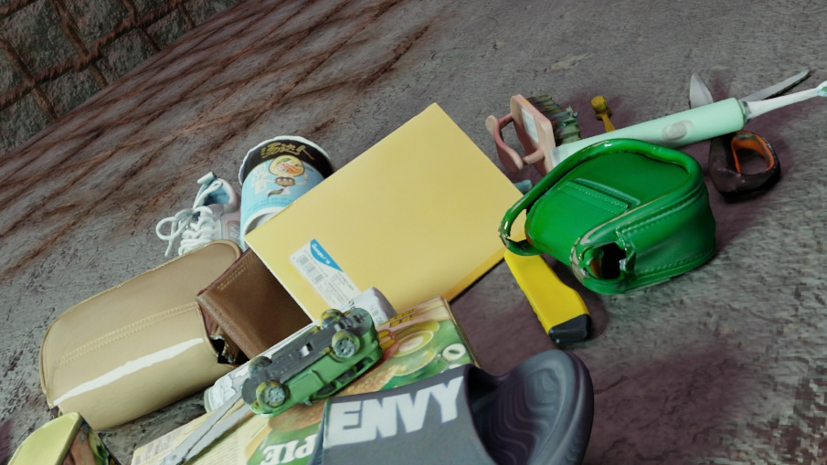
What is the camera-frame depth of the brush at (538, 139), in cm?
79.4
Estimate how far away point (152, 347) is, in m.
0.686
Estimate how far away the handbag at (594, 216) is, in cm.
58.5
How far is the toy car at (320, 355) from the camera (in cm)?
50.9
